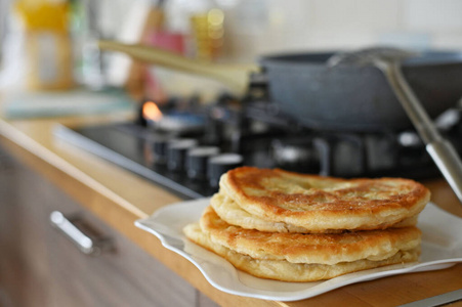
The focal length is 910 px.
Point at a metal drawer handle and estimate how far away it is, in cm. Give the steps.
Location: (80, 234)
Endpoints: (50, 215), (108, 250)
Apparent size = sqrt((108 - 50)**2 + (250 - 215)**2) = 68 px
Physical size ~ 7.3 cm
Distance from the camera = focal length * physical size / apparent size = 910 * 7.3 / 68 = 97.7 cm
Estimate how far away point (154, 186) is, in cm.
93.4
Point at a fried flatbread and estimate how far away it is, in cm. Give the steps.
Location: (292, 268)
Endpoints: (185, 233), (415, 260)
Apparent size = sqrt((415 - 185)**2 + (260 - 233)**2) = 232 px
Physical size ~ 17.1 cm
Distance from the camera = focal length * physical size / apparent size = 910 * 17.1 / 232 = 67.1 cm
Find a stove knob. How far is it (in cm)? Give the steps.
Location: (221, 166)
Endpoints: (207, 177), (240, 155)
Apparent size = sqrt((240 - 207)**2 + (177 - 155)**2) = 40 px
Physical size ~ 3.9 cm
Distance from the camera = focal length * physical size / apparent size = 910 * 3.9 / 40 = 88.7 cm
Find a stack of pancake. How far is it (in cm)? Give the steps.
Location: (310, 224)
Endpoints: (185, 226), (415, 222)
Apparent size = sqrt((415 - 185)**2 + (226 - 222)**2) = 230 px
Physical size ~ 17.4 cm
Distance from the camera = focal length * physical size / apparent size = 910 * 17.4 / 230 = 68.8 cm
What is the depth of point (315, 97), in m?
0.96
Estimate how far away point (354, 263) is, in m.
0.68
